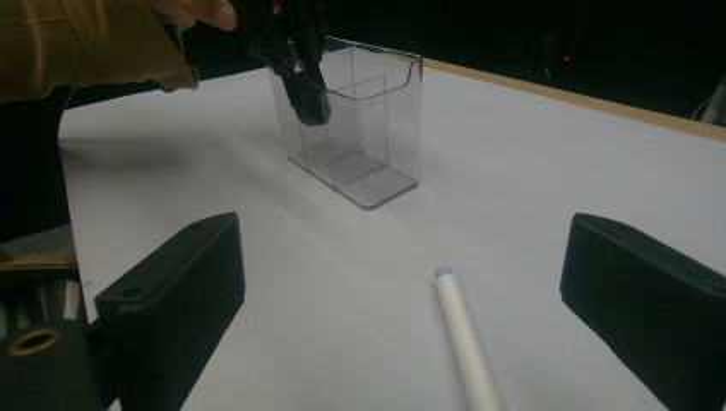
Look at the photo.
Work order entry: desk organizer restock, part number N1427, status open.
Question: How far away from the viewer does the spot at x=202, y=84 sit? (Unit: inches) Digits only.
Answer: 23.3

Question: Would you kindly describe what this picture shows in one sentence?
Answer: A white tabletop is seen between two dark gripper fingers, with a white pen-like object lying in front and a clear divided container behind it, into which another dark gripper is reaching near a person's hand.

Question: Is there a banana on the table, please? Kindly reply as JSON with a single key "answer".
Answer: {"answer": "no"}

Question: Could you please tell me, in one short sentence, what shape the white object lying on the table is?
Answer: It is long, thin and cylindrical.

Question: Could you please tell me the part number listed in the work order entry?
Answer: Part number N1427

